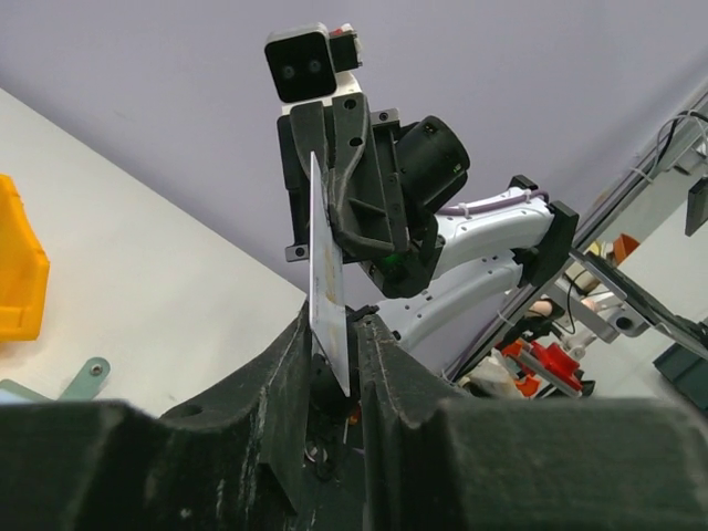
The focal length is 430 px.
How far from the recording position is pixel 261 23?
0.695 m

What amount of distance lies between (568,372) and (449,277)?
1080 millimetres

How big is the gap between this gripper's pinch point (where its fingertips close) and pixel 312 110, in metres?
0.169

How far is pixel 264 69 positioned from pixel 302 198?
54.5 cm

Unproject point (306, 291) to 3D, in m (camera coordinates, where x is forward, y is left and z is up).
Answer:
(0.850, 0.098, -0.040)

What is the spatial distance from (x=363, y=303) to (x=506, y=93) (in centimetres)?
46.1

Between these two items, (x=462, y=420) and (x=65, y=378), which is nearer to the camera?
(x=462, y=420)

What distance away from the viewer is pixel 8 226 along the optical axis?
1.351 feet

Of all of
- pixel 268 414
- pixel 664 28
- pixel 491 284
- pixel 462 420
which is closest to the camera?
pixel 462 420

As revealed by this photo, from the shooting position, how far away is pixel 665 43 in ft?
2.178

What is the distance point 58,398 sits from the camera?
0.371 metres

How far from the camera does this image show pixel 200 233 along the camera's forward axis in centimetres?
75.6

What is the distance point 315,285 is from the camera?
0.143 meters

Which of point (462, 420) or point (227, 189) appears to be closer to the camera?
point (462, 420)

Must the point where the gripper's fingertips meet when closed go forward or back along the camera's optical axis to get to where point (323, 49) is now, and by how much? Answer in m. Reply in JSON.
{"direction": "forward", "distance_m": 0.129}

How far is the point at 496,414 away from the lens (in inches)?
1.29

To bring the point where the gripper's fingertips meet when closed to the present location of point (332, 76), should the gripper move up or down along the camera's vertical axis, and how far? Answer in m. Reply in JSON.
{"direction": "up", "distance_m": 0.149}

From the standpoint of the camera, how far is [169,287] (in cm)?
58.8

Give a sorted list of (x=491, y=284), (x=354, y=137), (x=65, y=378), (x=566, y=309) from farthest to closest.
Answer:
1. (x=566, y=309)
2. (x=491, y=284)
3. (x=65, y=378)
4. (x=354, y=137)

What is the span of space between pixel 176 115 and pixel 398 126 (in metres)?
0.612

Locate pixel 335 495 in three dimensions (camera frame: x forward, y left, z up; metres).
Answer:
(0.474, 0.023, -0.247)

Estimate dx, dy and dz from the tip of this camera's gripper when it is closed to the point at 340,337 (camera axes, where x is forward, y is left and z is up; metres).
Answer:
(0.017, 0.000, -0.007)

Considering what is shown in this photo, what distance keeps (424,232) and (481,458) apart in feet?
1.193

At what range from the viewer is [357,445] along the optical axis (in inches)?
22.41

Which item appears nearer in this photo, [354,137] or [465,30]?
[354,137]

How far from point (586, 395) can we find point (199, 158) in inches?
115.05

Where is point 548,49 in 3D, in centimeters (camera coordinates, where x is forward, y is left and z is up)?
(68.0, -30.3, 35.2)
